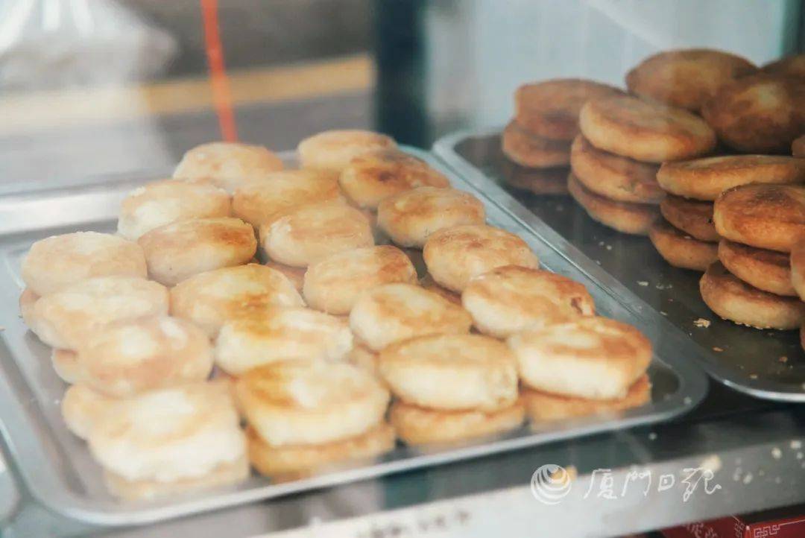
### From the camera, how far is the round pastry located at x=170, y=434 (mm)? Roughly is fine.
750

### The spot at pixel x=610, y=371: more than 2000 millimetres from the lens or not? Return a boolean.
false

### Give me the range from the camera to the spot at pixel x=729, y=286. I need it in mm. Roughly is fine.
961

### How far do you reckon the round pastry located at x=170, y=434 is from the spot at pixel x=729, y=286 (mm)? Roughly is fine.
382

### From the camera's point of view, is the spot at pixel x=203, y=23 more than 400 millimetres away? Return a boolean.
true

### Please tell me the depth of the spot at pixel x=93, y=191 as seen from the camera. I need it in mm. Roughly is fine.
1079

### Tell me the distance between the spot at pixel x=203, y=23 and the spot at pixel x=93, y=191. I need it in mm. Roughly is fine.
182

